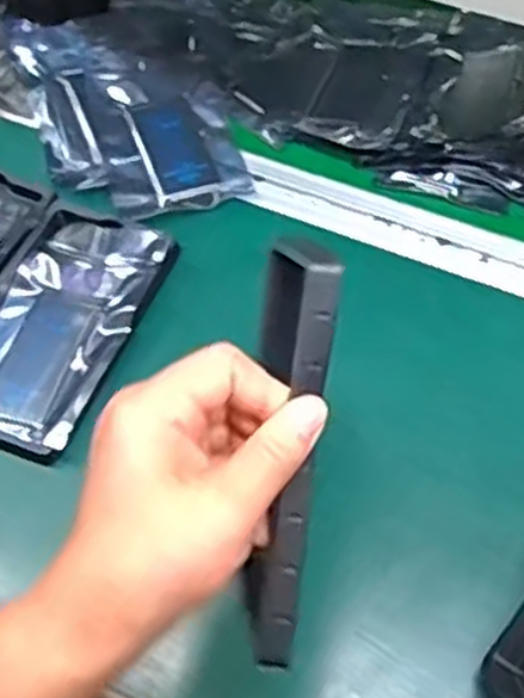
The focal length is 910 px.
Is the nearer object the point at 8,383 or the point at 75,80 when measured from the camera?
the point at 8,383

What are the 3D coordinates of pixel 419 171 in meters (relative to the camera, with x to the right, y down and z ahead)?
(0.108, -0.122, 0.612)

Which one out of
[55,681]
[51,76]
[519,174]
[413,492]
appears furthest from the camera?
[51,76]

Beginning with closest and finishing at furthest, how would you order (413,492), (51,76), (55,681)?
1. (55,681)
2. (413,492)
3. (51,76)

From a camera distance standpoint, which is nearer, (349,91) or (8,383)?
(8,383)

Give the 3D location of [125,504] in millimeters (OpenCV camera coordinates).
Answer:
(-45, 51, 321)

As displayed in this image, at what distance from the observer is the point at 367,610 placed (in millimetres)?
511

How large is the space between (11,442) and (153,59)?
0.30 meters

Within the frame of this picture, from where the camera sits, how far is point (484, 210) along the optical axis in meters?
0.60

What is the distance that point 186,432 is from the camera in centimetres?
33.9

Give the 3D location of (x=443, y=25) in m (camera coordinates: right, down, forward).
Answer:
(0.135, -0.242, 0.652)

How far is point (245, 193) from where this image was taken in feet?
2.01

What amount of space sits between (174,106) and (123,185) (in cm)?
8.1

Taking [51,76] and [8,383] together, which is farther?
[51,76]

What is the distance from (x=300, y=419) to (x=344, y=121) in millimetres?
341

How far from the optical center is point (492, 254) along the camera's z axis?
59.0 centimetres

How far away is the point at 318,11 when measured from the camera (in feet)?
2.26

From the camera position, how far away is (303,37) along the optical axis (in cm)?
67.5

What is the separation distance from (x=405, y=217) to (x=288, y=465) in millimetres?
311

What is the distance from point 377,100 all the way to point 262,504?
0.38m

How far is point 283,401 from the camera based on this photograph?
1.165ft

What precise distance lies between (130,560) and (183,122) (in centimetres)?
40.1

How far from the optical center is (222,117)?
2.133 ft
